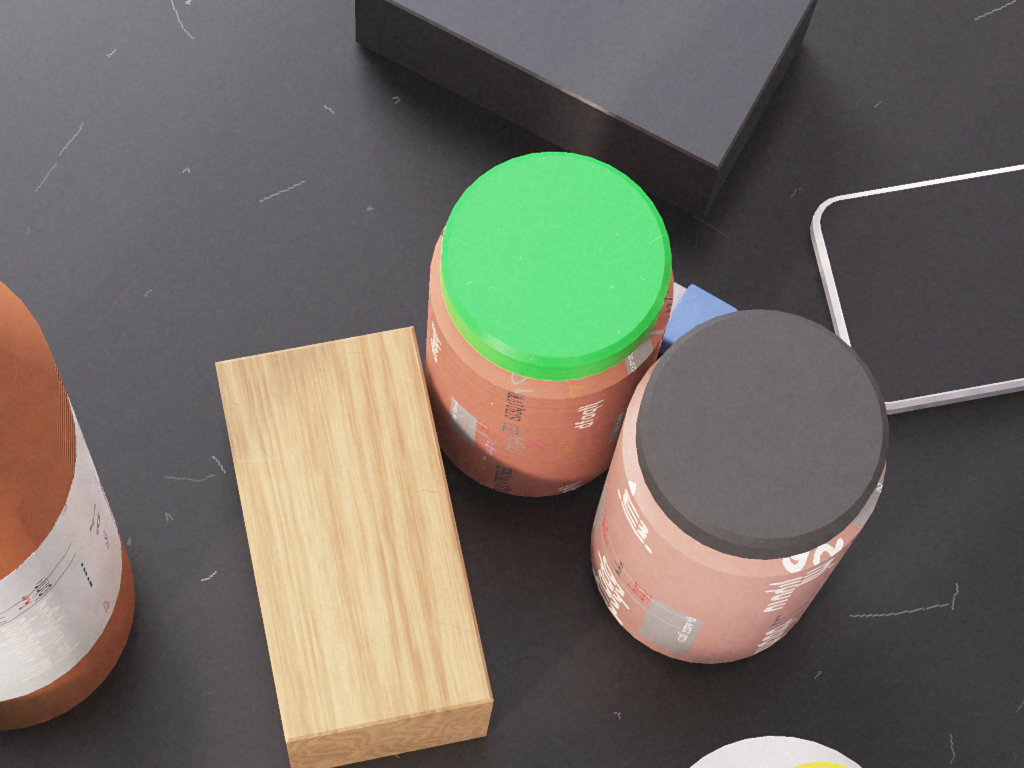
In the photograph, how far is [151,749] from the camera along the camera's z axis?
2.378 feet

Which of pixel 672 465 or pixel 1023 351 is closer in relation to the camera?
pixel 672 465

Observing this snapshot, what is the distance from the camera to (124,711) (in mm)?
728

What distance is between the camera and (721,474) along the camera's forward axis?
2.047 feet

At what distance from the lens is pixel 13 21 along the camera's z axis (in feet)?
2.609

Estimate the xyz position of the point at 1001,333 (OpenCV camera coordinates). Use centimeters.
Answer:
(15.0, -1.5, 77.0)

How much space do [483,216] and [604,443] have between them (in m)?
0.094

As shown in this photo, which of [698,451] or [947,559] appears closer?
[698,451]

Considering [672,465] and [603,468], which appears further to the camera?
[603,468]

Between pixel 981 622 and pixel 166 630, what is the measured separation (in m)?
0.241

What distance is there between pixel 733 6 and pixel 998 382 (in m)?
0.140

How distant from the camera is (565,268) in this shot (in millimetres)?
650

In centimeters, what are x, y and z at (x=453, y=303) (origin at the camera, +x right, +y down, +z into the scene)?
(-1.5, -2.1, 64.7)

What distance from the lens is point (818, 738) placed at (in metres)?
0.735

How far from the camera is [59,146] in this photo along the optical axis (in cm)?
78.3

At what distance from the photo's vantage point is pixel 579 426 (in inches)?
27.04

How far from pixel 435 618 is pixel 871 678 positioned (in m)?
0.140
